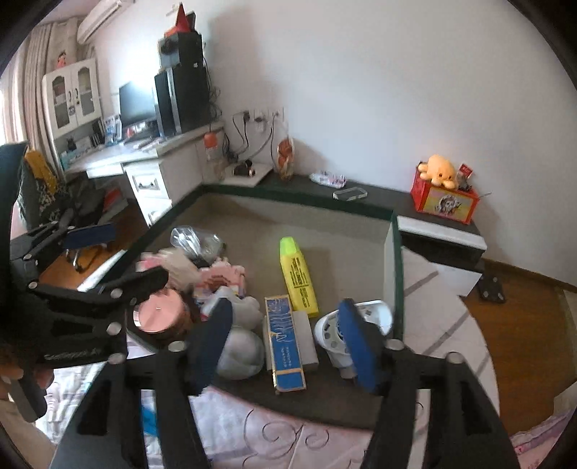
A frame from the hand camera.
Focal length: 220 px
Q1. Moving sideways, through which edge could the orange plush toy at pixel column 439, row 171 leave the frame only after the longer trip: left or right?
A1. left

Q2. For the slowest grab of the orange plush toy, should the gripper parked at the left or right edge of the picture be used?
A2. left

